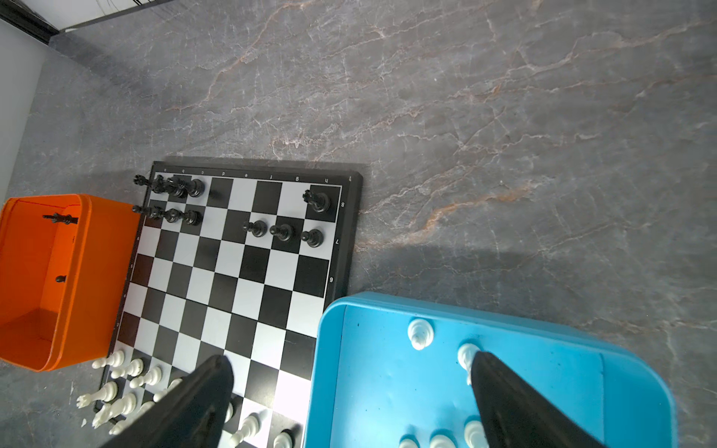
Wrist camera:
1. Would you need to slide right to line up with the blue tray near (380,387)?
yes
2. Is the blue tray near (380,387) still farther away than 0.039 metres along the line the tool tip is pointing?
yes
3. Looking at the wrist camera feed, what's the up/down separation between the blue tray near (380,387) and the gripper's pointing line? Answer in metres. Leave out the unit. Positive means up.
-0.118
